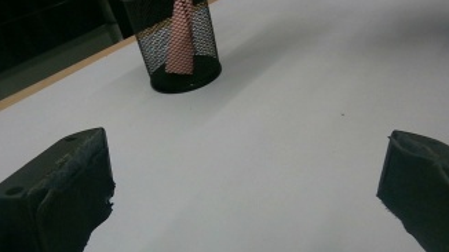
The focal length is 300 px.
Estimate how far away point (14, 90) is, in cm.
149.2
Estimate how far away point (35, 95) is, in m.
0.39
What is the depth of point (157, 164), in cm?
23.4
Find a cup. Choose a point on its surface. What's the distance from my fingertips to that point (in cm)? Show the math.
Where the fingertips would meet: at (251, 159), depth ≈ 11.2 cm
Cup: at (199, 72), depth ≈ 31.3 cm
Forward = object depth − fingertip depth = 31.3 − 11.2 = 20.1 cm
Right of the fingertips ≈ -3.7 cm
Down from the fingertips ≈ -8.8 cm
Distance = √(forward² + right² + down²) = √(20.1² + (-3.7)² + (-8.8)²) = 22.3 cm
